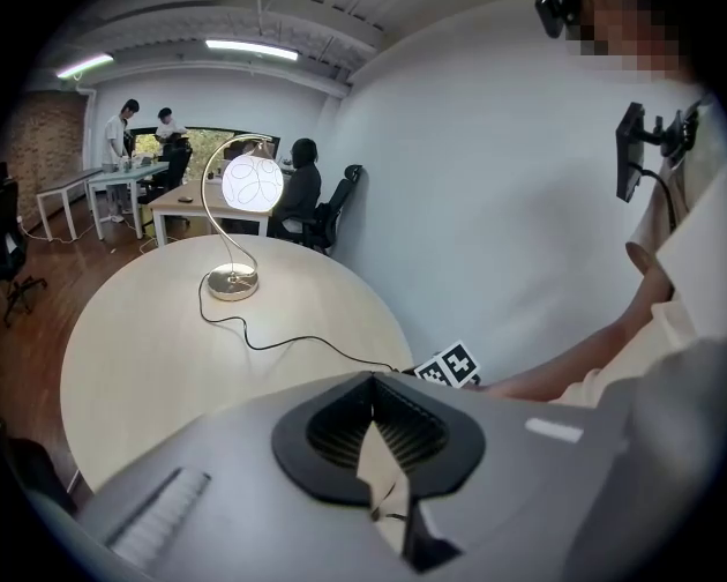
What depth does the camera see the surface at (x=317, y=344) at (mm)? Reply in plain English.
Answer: The depth of the surface at (x=317, y=344) is 424 mm.
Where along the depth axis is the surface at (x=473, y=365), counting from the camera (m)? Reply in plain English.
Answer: The depth of the surface at (x=473, y=365) is 0.263 m.
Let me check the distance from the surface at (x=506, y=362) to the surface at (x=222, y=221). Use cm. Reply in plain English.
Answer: Taking depth into account, the surface at (x=506, y=362) and the surface at (x=222, y=221) are 252.5 cm apart.
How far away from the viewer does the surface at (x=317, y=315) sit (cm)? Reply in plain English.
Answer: From where the picture was taken, the surface at (x=317, y=315) is about 49.7 cm away.
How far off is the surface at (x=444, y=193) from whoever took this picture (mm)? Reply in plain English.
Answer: Seen from the camera, the surface at (x=444, y=193) lies at a depth of 760 mm.
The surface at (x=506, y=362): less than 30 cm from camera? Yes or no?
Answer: No.
